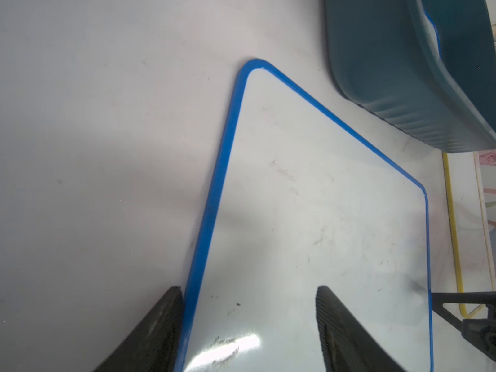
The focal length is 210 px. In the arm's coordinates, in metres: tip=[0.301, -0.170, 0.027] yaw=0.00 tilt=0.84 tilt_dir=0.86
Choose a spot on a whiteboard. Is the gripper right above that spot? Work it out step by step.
Whiteboard: at (315, 216)
Where the gripper would land: (229, 286)
Gap right in the image ~ 0.070 m
Gap up in the image ~ 0.034 m
Image right, in the arm's axes = (cos(yaw), sin(yaw)) = (cos(0.00), sin(0.00)) = (1.000, 0.000)
Image up, in the arm's axes = (-sin(yaw), cos(yaw)) = (0.000, 1.000)
Move = gap right * image right + gap up * image up = 0.070 * (1.000, 0.000) + 0.034 * (0.000, 1.000) = (0.070, 0.034) m
Target = tip + move = (0.301, -0.170) + (0.070, 0.034) = (0.371, -0.136) m
Length of the move = sqrt(0.070**2 + 0.034**2) = 0.078 m
Lined up (within 0.02 m)? 0.078 >= 0.02, so no
